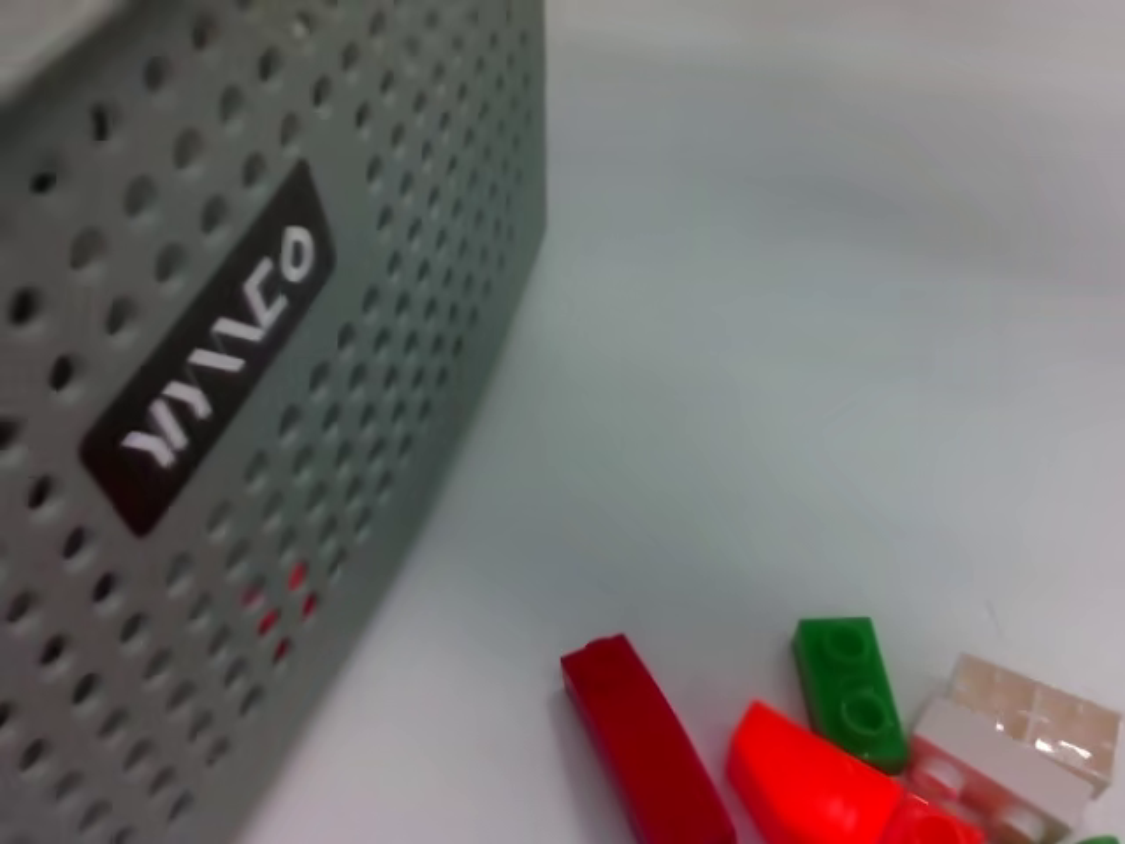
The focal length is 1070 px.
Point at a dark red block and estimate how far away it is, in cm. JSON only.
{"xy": [674, 804], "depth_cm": 19.8}
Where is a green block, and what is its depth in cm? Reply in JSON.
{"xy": [849, 698], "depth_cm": 21.1}
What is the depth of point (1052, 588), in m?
0.239
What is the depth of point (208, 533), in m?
0.159
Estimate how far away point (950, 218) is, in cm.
32.1
